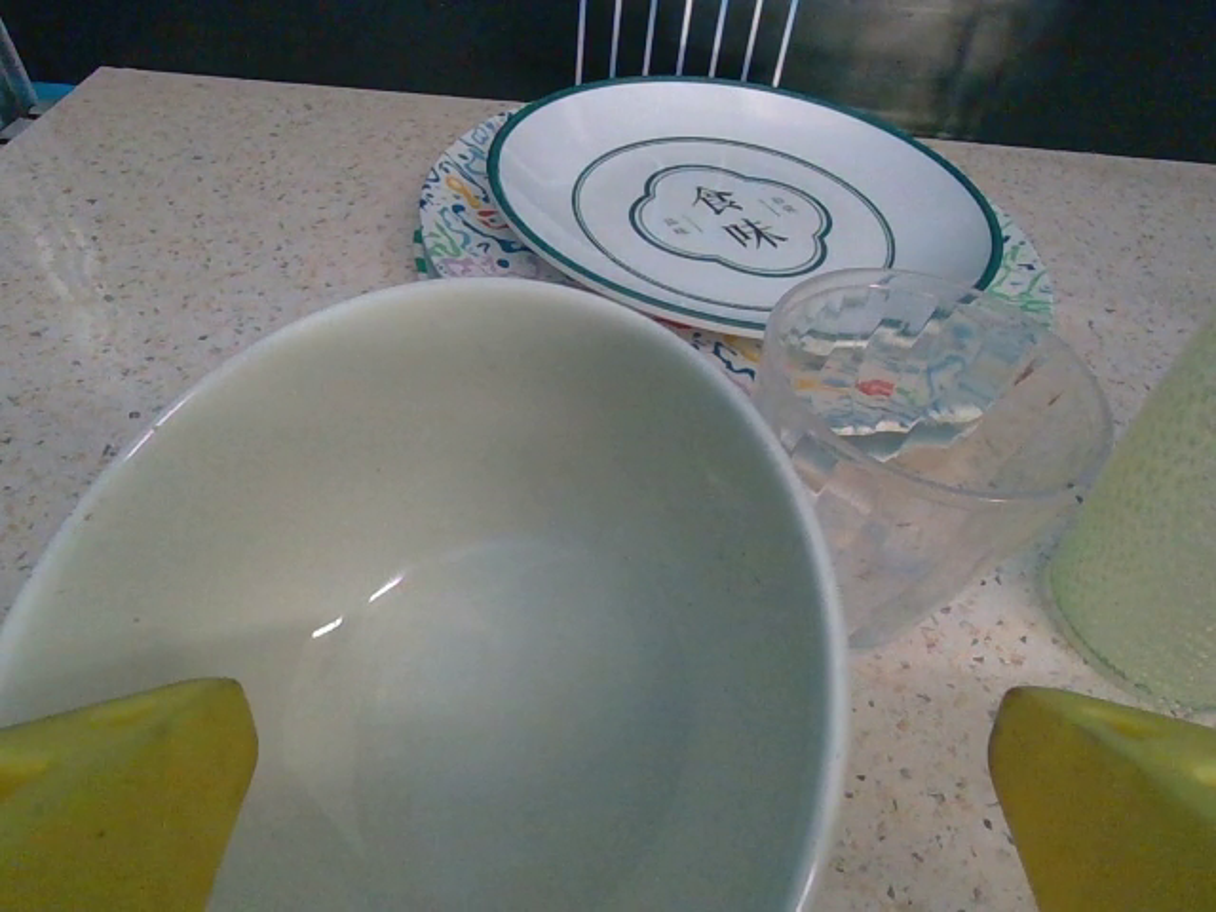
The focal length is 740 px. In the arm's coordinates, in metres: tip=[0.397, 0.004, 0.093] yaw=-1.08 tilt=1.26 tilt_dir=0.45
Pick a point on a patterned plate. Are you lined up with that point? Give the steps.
Patterned plate: at (453, 213)
Where the gripper would land if lowered straight down: (598, 805)
Gap right in the image ~ -0.059 m
Gap up in the image ~ 0.227 m
Image right, in the arm's axes = (cos(yaw), sin(yaw)) = (cos(-1.08), sin(-1.08)) = (0.471, -0.882)
Image up, in the arm's axes = (-sin(yaw), cos(yaw)) = (0.882, 0.471)
Move = gap right * image right + gap up * image up = -0.059 * (0.471, -0.882) + 0.227 * (0.882, 0.471) = (0.172, 0.159) m
Goal = tip + move = (0.397, 0.004) + (0.172, 0.159) = (0.569, 0.163) m
Distance to move = sqrt(0.172**2 + 0.159**2) = 0.234 m
Lined up (within 0.02 m)? 0.234 >= 0.02, so no
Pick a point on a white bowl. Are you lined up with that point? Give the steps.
White bowl: at (437, 608)
Where the gripper would land if lowered straight down: (598, 805)
Gap right in the image ~ -0.030 m
Gap up in the image ~ 0.032 m
Image right, in the arm's axes = (cos(yaw), sin(yaw)) = (cos(-1.08), sin(-1.08)) = (0.471, -0.882)
Image up, in the arm's axes = (-sin(yaw), cos(yaw)) = (0.882, 0.471)
Move = gap right * image right + gap up * image up = -0.030 * (0.471, -0.882) + 0.032 * (0.882, 0.471) = (0.014, 0.042) m
Goal = tip + move = (0.397, 0.004) + (0.014, 0.042) = (0.411, 0.046) m
Distance to move = sqrt(0.014**2 + 0.042**2) = 0.044 m
Lined up (within 0.02 m)? 0.044 >= 0.02, so no
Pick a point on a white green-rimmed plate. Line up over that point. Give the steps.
White green-rimmed plate: at (741, 200)
Where the gripper would land if lowered straight down: (598, 805)
Gap right in the image ~ 0.059 m
Gap up in the image ~ 0.260 m
Image right, in the arm's axes = (cos(yaw), sin(yaw)) = (cos(-1.08), sin(-1.08)) = (0.471, -0.882)
Image up, in the arm's axes = (-sin(yaw), cos(yaw)) = (0.882, 0.471)
Move = gap right * image right + gap up * image up = 0.059 * (0.471, -0.882) + 0.260 * (0.882, 0.471) = (0.257, 0.070) m
Goal = tip + move = (0.397, 0.004) + (0.257, 0.070) = (0.654, 0.074) m
Distance to move = sqrt(0.257**2 + 0.070**2) = 0.266 m
Lined up before moving (within 0.02 m)? 0.266 >= 0.02, so no
